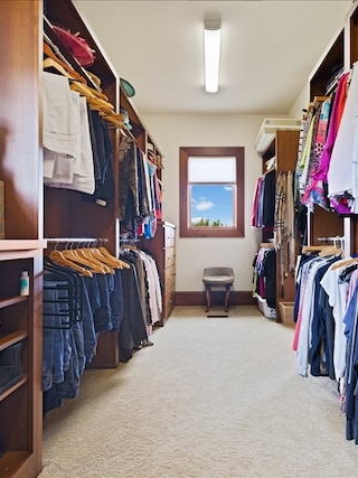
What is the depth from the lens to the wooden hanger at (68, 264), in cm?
204.3
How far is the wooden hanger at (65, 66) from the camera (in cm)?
193.3
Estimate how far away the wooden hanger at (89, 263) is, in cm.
219.3
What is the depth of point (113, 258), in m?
2.587
